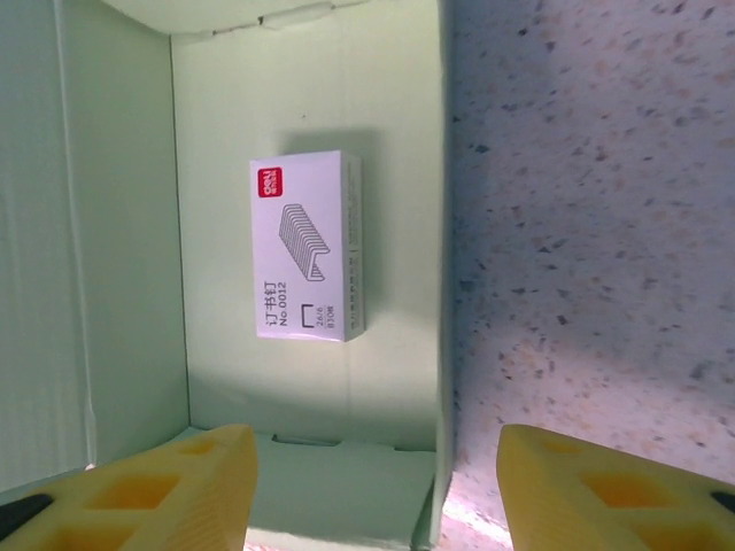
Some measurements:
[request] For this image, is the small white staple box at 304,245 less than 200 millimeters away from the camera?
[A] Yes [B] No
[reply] A
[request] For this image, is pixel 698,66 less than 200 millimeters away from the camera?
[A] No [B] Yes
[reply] B
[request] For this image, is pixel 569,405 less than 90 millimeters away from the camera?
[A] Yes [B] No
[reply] B
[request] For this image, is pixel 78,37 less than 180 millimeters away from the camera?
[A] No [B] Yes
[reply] B
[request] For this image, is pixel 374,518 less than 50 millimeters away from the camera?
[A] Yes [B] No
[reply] B
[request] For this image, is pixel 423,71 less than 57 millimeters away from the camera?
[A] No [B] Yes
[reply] A
